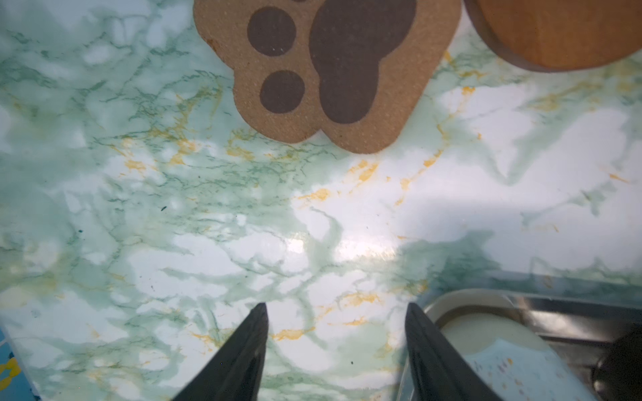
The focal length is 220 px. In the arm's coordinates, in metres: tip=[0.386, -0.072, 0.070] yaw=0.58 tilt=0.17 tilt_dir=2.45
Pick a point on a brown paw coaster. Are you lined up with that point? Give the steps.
Brown paw coaster: pixel (333, 64)
Where the gripper would land: (336, 236)
Error right in the picture ≈ -0.002 m
Error up in the picture ≈ 0.098 m
Picture right, in the arm's axes = (cos(yaw), sin(yaw)) = (cos(0.58), sin(0.58)) = (0.836, 0.548)
Picture up, in the arm's axes = (-sin(yaw), cos(yaw)) = (-0.548, 0.836)
Move = error right * picture right + error up * picture up = -0.002 * (0.836, 0.548) + 0.098 * (-0.548, 0.836) = (-0.055, 0.081) m
New position = tip + move = (0.386, -0.072) + (-0.055, 0.081) = (0.331, 0.009) m
Length of the move = sqrt((-0.055)^2 + 0.081^2) = 0.098 m
Lined up (within 0.02 m)? 0.098 >= 0.02, so no
